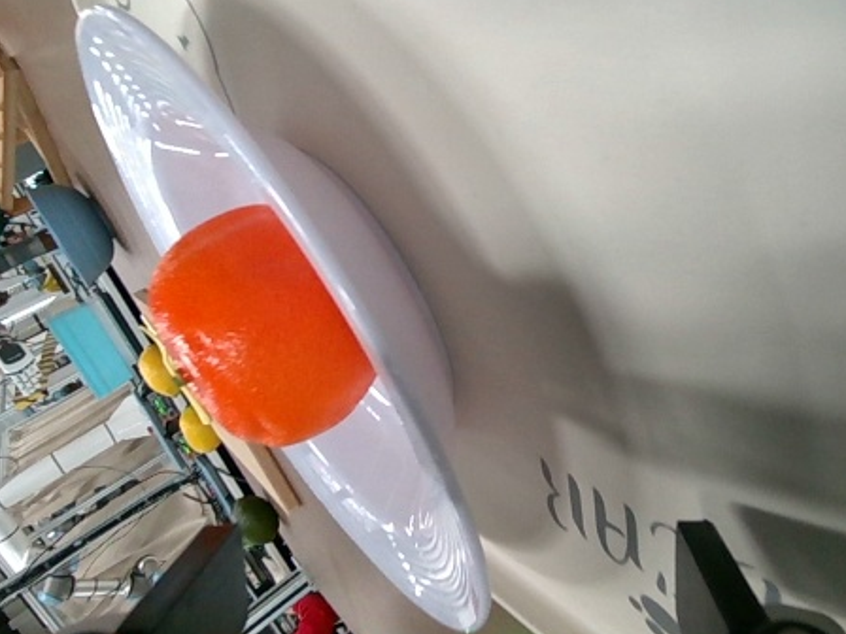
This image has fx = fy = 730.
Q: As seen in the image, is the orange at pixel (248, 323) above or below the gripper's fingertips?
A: The orange at pixel (248, 323) appears above the gripper's fingertips in the image.
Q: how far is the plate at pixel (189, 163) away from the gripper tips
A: I'd put it at 6.5 in.
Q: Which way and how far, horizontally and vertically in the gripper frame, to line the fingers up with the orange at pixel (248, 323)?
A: Move the gripper 2.4 in left and 1.5 in up.
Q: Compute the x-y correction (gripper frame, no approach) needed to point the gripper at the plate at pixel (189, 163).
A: To line the gripper up with the plate at pixel (189, 163) in its own frame, it should move 3.9 in left and 3.3 in up.
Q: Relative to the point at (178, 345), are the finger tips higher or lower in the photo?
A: The finger tips are lower in the photo.
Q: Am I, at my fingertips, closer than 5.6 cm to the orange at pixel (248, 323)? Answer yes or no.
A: No.
